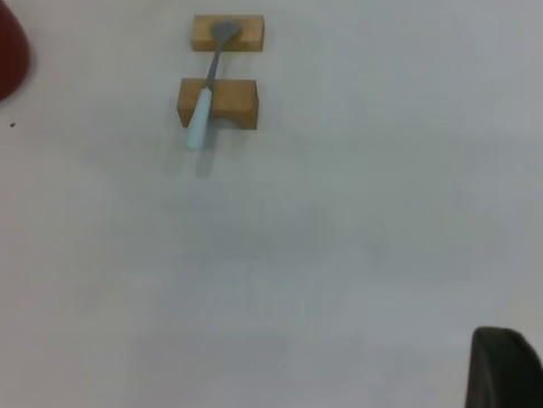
Based on this photo, what's the distance between the blue spoon @ (206, 97) and the spot at (480, 309)? Answer in inches. 10.0
What is the depth value of the blue spoon @ (206, 97)? Answer in inches. 20.7
Estimate how far from the lens the spot at (352, 198) is. Answer in inches. 20.6
From where the camera stands, is the spot at (51, 108) or the spot at (49, 407) closer? spot at (49, 407)
